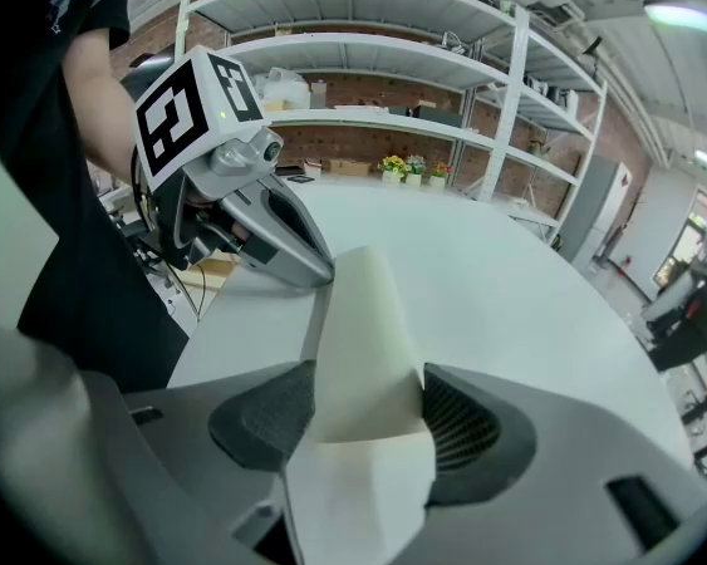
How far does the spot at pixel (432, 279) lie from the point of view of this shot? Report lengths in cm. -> Maybe 22 cm.
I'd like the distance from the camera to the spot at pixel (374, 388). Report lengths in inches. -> Roughly 4 in.
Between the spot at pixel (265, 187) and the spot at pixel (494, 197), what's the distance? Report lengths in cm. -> About 184 cm.
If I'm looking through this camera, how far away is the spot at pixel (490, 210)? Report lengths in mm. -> The camera is 457 mm from the spot at pixel (490, 210).
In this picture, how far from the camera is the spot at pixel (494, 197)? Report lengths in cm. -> Close to 129 cm.
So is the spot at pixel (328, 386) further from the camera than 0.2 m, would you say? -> No
